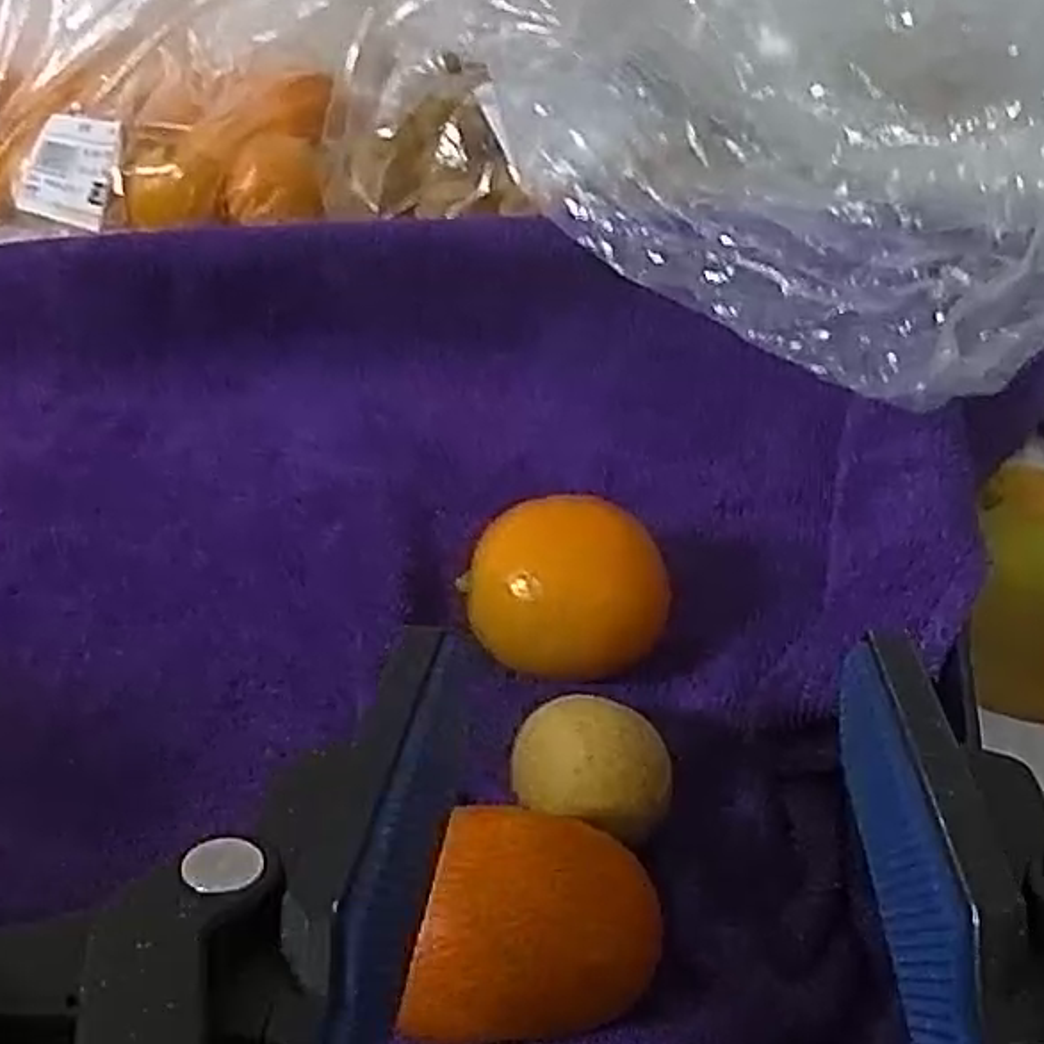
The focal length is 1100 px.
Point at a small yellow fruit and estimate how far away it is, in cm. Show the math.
Location: (588, 765)
Edges: (515, 737), (672, 788)
Apparent span = sqrt((672 - 515)^2 + (788 - 737)^2) = 165 px
Physical span: about 2.5 cm
Distance from the camera = focal length * physical span / apparent span = 1100 * 2.5 / 165 = 16.7 cm
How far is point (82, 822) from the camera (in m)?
0.168
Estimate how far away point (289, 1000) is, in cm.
6.6
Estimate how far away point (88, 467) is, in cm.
24.5
